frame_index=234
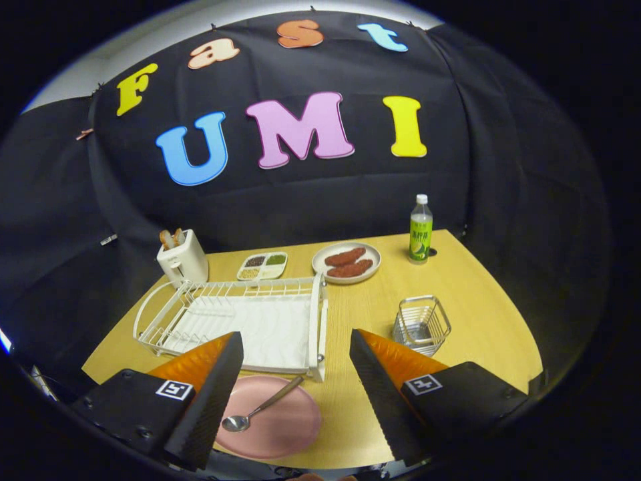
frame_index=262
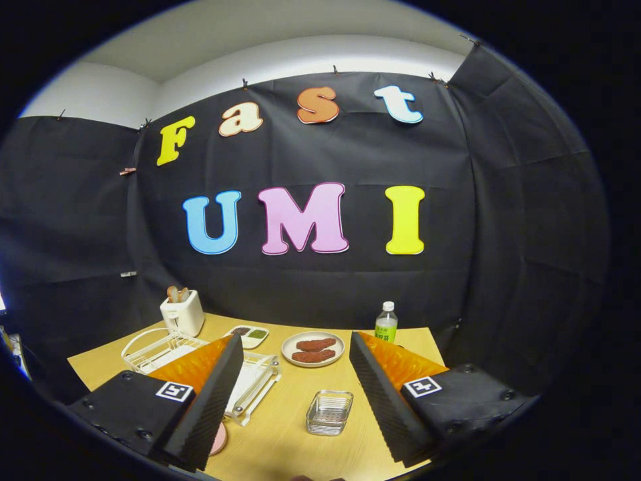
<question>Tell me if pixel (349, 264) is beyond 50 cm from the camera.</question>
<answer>Yes.</answer>
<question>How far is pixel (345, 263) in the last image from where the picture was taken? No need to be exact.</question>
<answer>The camera is 86 cm from pixel (345, 263) in the last image.</answer>
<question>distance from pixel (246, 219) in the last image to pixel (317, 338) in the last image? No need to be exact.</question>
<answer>approx 61 cm</answer>
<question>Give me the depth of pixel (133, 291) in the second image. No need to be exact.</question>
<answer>About 94 cm.</answer>
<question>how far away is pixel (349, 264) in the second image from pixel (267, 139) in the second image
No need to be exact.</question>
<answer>Roughly 72 cm in a straight line.</answer>
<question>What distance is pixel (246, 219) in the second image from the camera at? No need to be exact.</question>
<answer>89 cm from the camera.</answer>
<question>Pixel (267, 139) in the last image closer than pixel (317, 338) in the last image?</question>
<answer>No.</answer>
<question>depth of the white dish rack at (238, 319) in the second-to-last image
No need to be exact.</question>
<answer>46 cm.</answer>
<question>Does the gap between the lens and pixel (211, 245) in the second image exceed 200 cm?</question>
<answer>No.</answer>
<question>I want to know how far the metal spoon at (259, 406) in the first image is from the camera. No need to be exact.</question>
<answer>That's 24 cm.</answer>
